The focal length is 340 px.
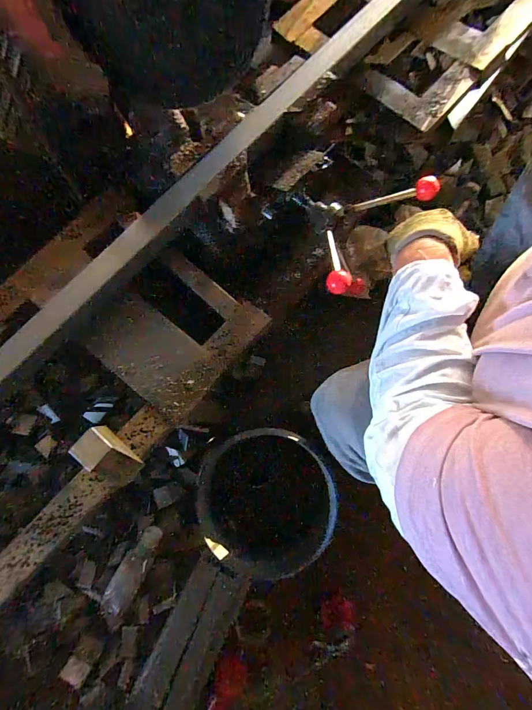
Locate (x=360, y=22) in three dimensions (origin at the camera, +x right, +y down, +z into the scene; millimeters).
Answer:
(155, -546, 560)

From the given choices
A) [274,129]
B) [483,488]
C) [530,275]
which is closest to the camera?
[483,488]

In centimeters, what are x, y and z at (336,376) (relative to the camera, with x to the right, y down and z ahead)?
(9.7, 3.0, 47.2)

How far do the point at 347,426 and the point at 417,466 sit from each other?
7.82 inches

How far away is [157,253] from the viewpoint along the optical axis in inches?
19.49

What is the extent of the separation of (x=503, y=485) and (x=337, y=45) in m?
0.681

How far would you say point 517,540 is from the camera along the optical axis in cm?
16.2

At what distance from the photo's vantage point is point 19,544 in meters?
0.439

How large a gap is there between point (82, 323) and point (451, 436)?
46.2cm

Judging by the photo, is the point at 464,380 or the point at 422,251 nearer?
the point at 464,380

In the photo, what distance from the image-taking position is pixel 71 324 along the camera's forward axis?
469mm

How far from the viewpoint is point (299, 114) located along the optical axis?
1.702 feet

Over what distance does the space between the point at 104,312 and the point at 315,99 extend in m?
0.455

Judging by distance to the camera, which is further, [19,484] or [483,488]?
[19,484]

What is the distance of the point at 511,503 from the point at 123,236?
0.513 m

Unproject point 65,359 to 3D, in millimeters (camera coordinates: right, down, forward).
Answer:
(-277, 7, 472)

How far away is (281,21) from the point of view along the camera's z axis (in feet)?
1.963

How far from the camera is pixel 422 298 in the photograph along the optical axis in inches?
14.58

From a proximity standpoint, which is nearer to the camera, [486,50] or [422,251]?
[422,251]

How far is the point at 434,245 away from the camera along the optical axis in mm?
405

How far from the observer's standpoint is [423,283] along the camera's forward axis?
1.231 feet

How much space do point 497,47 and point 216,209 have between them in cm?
56.7

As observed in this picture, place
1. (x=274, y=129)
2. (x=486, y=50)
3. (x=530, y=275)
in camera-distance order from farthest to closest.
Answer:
(x=486, y=50), (x=274, y=129), (x=530, y=275)
